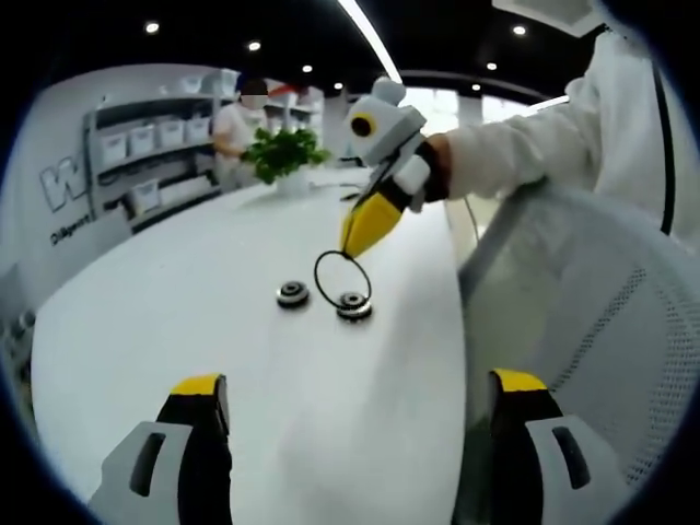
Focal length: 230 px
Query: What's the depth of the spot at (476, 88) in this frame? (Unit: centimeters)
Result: 345.4 centimeters.
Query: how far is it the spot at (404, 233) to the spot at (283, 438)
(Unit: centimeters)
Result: 44.5 centimeters.
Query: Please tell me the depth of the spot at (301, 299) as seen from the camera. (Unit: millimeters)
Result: 277 millimeters.
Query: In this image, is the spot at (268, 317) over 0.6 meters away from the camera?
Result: No.
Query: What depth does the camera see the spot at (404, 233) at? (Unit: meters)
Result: 0.497 meters.
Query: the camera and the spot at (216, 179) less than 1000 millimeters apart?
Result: No.
